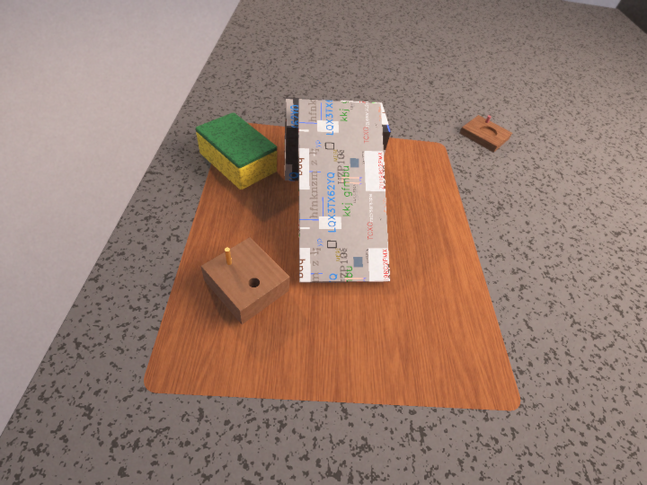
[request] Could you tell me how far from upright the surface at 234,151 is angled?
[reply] 90°
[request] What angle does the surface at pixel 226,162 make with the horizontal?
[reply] 88°
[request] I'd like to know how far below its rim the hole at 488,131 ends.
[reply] 4 millimetres
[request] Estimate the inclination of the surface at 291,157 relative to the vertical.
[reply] 0°
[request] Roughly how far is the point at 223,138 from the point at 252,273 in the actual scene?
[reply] 192 millimetres
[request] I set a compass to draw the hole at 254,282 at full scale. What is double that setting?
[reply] 11 millimetres
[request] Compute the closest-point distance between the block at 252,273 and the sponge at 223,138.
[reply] 95 millimetres
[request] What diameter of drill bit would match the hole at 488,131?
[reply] 27 millimetres
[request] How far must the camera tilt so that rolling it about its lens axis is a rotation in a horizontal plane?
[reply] 39°
